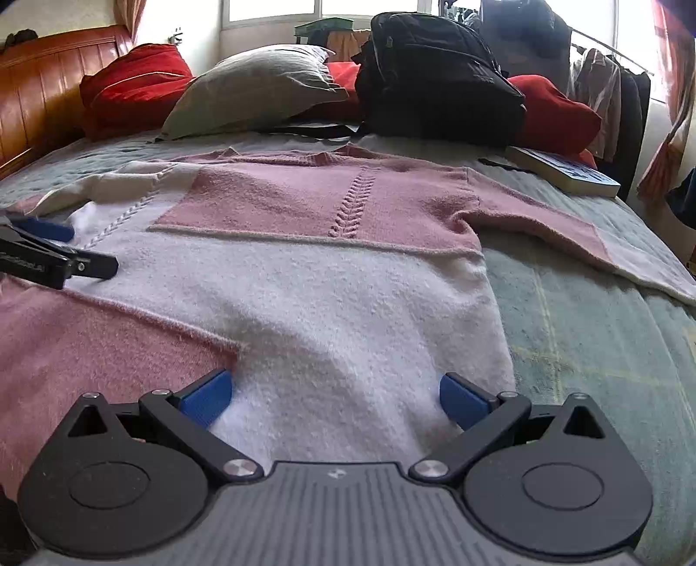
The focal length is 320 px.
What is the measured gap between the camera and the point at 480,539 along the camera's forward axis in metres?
0.038

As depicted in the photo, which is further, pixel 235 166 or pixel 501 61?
pixel 501 61

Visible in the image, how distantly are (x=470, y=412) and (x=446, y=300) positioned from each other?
0.320 feet

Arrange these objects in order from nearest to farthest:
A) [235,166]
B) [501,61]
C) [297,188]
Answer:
1. [297,188]
2. [235,166]
3. [501,61]

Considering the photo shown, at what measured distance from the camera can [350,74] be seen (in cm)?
79.3

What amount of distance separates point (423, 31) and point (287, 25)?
202.8 cm

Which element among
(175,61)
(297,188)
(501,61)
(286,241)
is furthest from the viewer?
(501,61)

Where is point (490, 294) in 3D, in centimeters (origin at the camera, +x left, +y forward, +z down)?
(-9.3, 18.3, -0.3)

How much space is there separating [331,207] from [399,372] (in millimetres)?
169

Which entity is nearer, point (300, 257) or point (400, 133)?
point (300, 257)

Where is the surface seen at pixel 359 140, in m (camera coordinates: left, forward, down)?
(-0.038, 0.539, -0.289)

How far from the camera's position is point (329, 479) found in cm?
5.4

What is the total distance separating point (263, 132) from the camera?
586 millimetres

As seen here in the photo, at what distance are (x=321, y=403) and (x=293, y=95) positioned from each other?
664mm

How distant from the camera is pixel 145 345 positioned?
15.3 cm

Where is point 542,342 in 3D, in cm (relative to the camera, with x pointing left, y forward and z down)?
(-12.8, 17.3, 2.7)

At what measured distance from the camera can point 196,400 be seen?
9.7 cm

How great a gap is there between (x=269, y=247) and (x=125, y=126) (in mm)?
950

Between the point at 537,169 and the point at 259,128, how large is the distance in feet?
1.922

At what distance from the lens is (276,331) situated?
16.3 cm

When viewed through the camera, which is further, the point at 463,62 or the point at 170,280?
the point at 463,62

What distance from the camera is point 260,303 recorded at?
178 millimetres

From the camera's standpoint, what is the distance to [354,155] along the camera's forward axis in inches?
15.96
